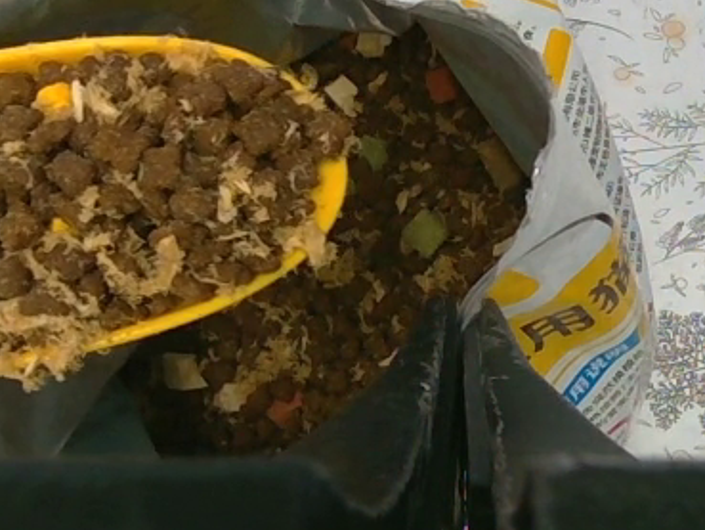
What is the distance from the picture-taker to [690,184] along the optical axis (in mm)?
421

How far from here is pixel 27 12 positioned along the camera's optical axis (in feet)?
0.648

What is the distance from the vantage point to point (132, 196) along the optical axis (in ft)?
0.491

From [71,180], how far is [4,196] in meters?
0.014

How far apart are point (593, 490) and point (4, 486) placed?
0.025m

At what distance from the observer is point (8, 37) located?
198 mm

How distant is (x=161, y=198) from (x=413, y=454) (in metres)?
0.085

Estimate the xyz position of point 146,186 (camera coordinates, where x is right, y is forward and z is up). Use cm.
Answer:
(-3.5, 14.9, 1.4)

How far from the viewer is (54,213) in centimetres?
15.2

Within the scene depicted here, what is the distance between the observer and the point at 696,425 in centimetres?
38.5

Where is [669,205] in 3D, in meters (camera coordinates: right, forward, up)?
(0.169, 0.420, 0.031)

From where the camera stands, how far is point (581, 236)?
0.146m

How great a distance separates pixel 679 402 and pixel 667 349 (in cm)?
2.7

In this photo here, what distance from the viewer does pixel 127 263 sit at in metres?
0.146

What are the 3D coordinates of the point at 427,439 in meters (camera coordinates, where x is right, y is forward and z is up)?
(0.008, 0.087, -0.018)

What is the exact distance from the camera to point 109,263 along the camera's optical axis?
0.482 feet
